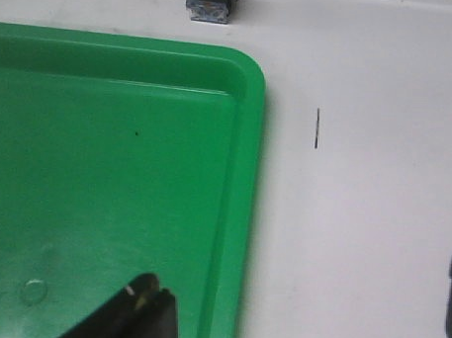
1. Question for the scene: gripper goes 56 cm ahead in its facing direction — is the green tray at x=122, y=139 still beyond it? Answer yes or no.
No.
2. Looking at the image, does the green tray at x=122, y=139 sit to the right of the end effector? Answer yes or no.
No.
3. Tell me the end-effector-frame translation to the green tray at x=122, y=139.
13.6 cm to the left, 3.4 cm down, 25.0 cm forward.
